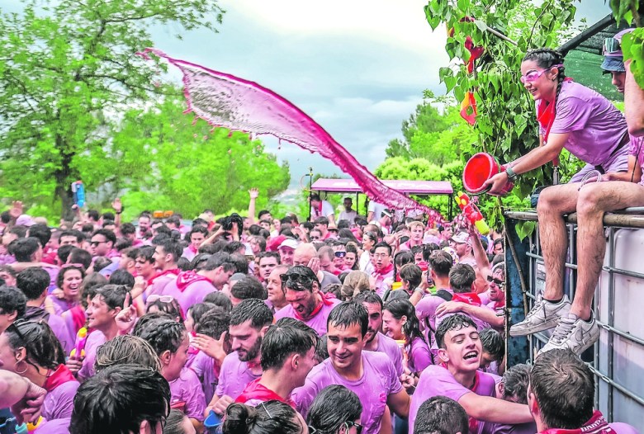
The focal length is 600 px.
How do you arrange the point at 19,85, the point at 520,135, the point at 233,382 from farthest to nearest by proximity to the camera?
the point at 19,85
the point at 520,135
the point at 233,382

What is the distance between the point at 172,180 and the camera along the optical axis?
90.4 ft

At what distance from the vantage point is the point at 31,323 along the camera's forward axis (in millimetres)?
3984

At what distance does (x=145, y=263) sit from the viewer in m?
7.58

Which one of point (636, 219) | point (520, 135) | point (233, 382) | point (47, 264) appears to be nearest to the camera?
point (636, 219)

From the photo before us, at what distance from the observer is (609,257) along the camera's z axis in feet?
10.5

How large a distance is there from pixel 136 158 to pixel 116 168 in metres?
0.88

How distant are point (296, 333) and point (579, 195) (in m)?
1.78

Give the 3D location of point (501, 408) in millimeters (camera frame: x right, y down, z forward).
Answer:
(1025, 1095, 3414)

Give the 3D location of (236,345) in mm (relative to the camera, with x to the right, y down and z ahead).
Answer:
(-607, 912, 4250)

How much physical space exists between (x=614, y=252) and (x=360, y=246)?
8.54 meters

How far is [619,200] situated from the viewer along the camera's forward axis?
3156mm

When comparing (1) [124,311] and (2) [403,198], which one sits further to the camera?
(1) [124,311]

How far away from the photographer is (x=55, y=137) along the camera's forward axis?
65.2ft

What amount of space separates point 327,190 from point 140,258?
7695 mm

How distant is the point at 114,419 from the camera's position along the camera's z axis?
231cm

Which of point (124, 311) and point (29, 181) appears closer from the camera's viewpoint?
point (124, 311)

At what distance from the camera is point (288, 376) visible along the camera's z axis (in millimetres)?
3486

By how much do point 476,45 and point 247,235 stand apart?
8.51 meters

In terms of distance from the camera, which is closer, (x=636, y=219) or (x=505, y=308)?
(x=636, y=219)

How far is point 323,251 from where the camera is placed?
27.6 ft

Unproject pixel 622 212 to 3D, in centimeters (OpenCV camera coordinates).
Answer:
(157, -2, 313)

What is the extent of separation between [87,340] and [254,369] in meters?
1.73
